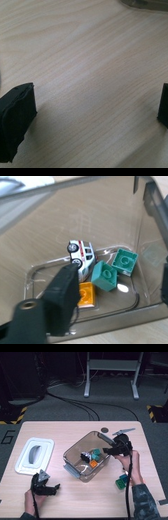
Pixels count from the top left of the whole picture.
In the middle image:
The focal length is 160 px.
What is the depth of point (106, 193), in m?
0.20
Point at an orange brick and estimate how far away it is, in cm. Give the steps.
Location: (86, 294)
Edges: (86, 282), (86, 306)
Span in pixels = 306 - 282 = 24 px
Real span ≈ 3.5 cm
Distance = focal length · real span / span in pixels = 160 · 3.5 / 24 = 23.3 cm
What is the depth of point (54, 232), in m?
0.25
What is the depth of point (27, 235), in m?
0.24
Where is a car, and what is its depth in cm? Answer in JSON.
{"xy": [81, 254], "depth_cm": 23.7}
